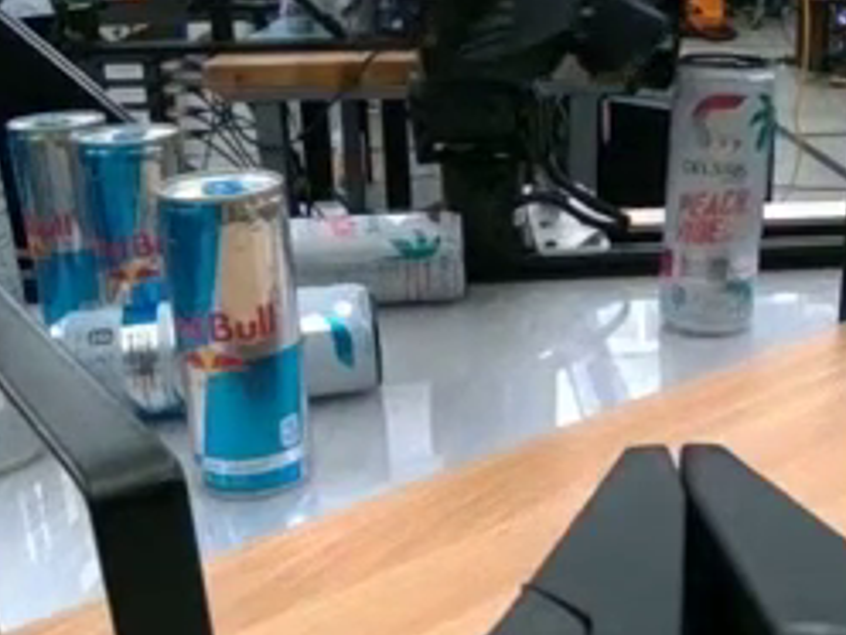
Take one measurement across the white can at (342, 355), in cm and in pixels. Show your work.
Real span ~ 5.5 cm
Endpoints: (336, 288), (346, 394)
Span in the image = sqrt((346 - 336)**2 + (394 - 288)**2) = 106 px
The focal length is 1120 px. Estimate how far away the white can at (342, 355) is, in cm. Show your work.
Distance = focal length * real span / span in the image = 1120 * 5.5 / 106 = 58.1 cm
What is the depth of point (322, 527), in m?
0.372
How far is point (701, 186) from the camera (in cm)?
63.3
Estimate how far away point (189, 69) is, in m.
2.253
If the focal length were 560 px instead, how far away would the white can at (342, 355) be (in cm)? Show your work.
Distance = focal length * real span / span in the image = 560 * 5.5 / 106 = 29.1 cm
